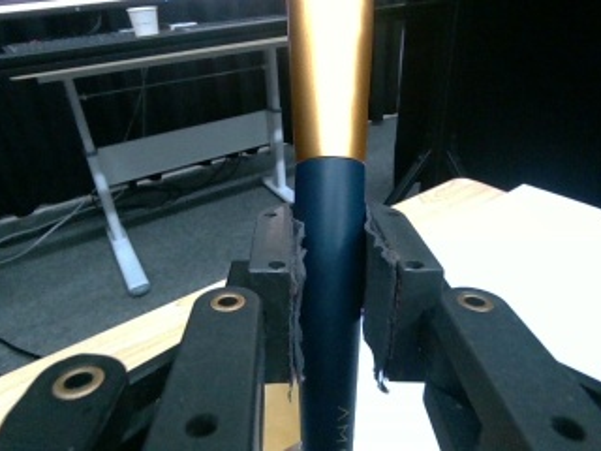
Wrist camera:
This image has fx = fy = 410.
**Question:** Which one is less deep in the scene, the spot at pixel (566,57) or the makeup brush seen at (327,311)?
**Answer:** the makeup brush seen at (327,311)

**Question:** Is the spot at pixel (239,239) farther from the camera than the spot at pixel (339,77), or is it the other way around?
**Answer:** the spot at pixel (239,239)

**Question:** Which one is deeper in the image, the spot at pixel (141,49) or the spot at pixel (532,79)?
**Answer:** the spot at pixel (532,79)

**Question:** What's the range from the camera to the spot at pixel (400,109)? Measure in centimetres.
**Answer:** ~146 cm

